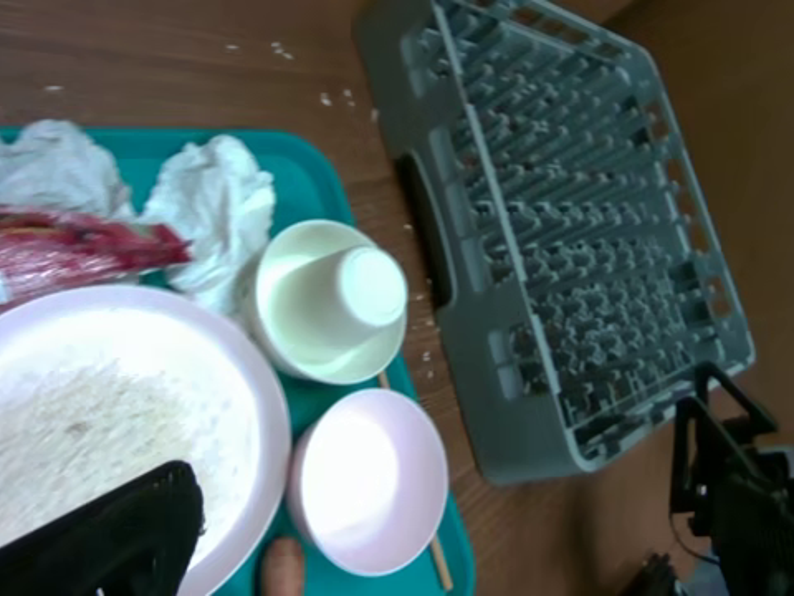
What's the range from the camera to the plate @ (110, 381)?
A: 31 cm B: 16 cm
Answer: A
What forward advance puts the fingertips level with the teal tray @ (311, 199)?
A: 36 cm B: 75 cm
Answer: A
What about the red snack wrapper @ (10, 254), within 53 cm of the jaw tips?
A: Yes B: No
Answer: A
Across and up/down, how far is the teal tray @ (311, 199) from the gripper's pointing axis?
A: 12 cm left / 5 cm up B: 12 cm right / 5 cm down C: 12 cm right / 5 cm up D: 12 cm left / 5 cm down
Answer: D
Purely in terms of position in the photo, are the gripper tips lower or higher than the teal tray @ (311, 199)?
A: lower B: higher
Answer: A
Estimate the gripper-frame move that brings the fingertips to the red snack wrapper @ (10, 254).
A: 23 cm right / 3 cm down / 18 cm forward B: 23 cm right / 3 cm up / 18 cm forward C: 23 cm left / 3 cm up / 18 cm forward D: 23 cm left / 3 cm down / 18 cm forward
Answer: D
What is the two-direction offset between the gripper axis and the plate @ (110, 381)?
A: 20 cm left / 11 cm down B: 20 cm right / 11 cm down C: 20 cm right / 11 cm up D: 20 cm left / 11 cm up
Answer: A
